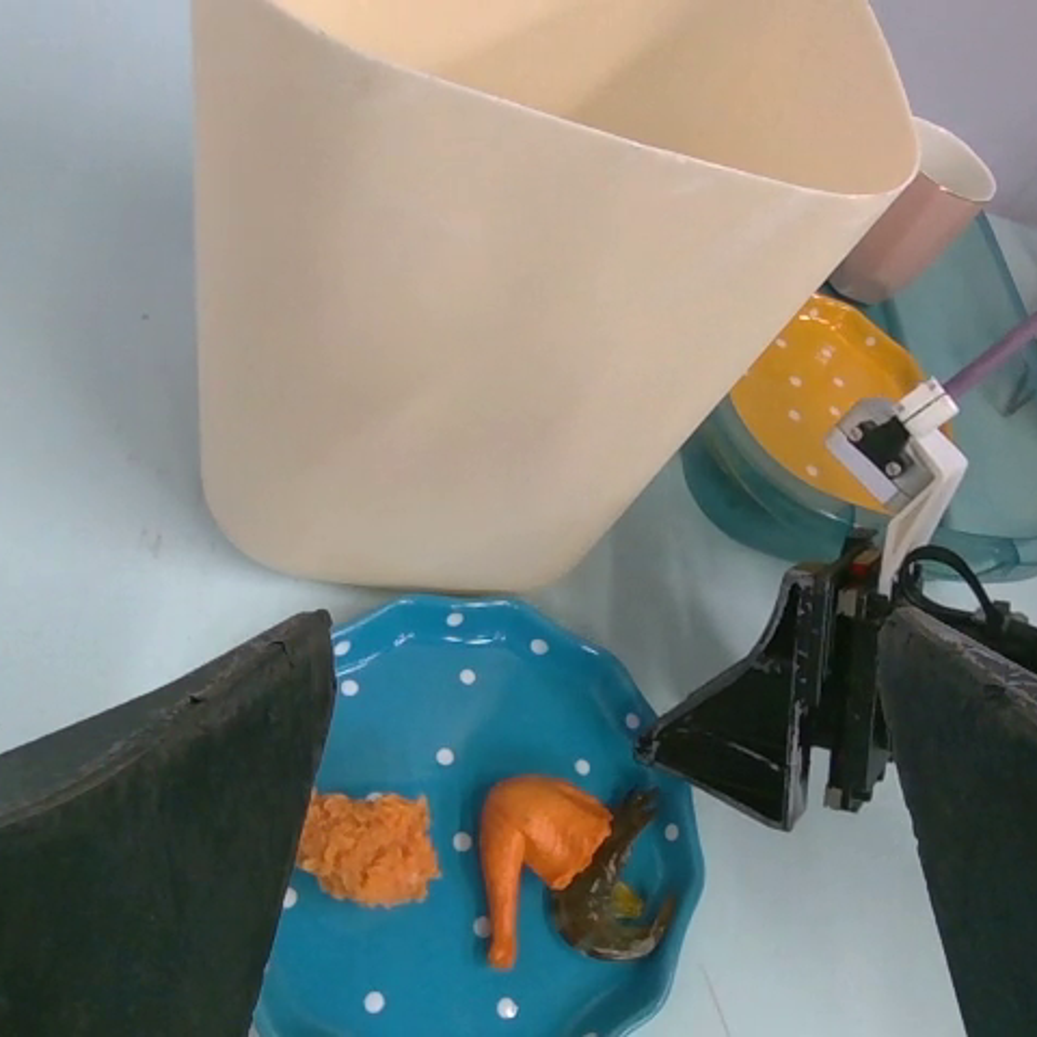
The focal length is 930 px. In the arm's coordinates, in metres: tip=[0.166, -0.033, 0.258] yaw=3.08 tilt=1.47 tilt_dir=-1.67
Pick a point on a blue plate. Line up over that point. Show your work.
Blue plate: at (482, 701)
Where the gripper would land: (365, 928)
Offset right in the image ≈ 0.037 m
Offset up in the image ≈ 0.096 m
Image right, in the arm's axes = (cos(yaw), sin(yaw)) = (cos(3.08), sin(3.08)) = (-0.998, 0.062)
Image up, in the arm's axes = (-sin(yaw), cos(yaw)) = (-0.062, -0.998)
Move = offset right · image right + offset up · image up = 0.037 · (-0.998, 0.062) + 0.096 · (-0.062, -0.998) = (-0.043, -0.094) m
Goal = tip + move = (0.166, -0.033) + (-0.043, -0.094) = (0.123, -0.127) m
Length of the move = √((-0.043)² + (-0.094)²) = 0.103 m
Lined up already (within 0.02 m)? 0.103 ≥ 0.02, so no
